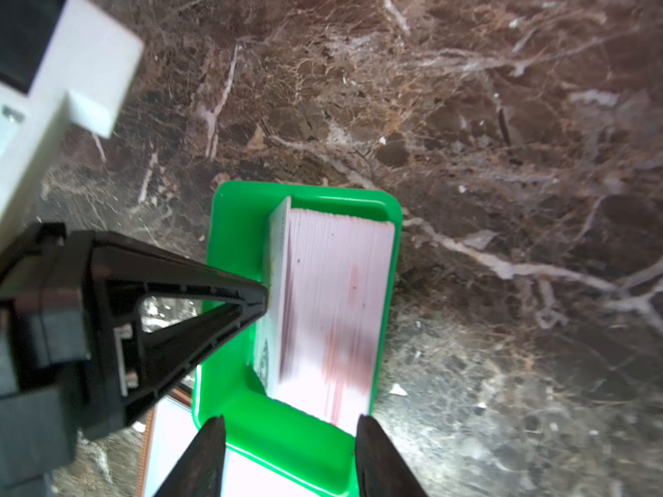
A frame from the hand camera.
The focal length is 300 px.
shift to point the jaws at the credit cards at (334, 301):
Right: 0.8 inches, then up: 0.6 inches
